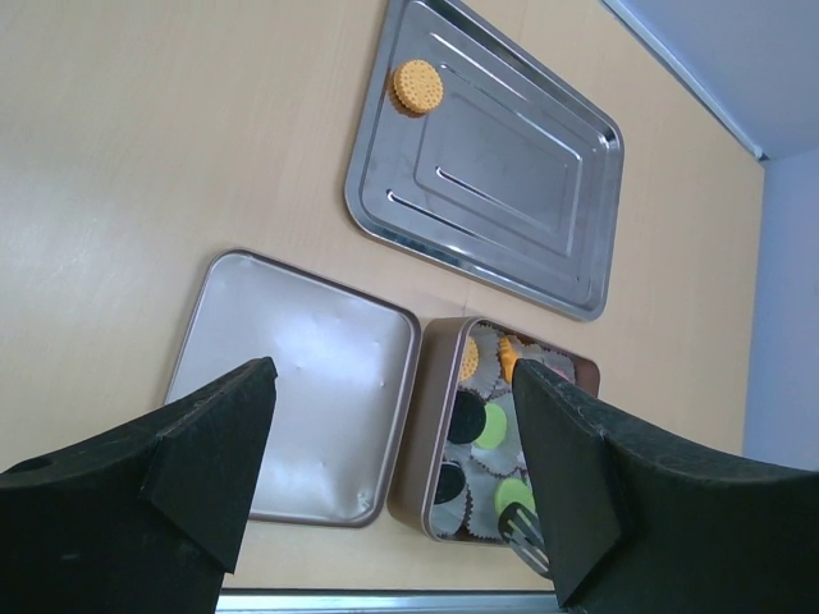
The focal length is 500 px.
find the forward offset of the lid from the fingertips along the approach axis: About 0.117 meters
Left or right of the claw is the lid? Left
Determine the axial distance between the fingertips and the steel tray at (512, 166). About 0.368 meters
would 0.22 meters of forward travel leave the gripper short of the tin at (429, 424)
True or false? False
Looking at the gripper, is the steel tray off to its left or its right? Right
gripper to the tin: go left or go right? Right
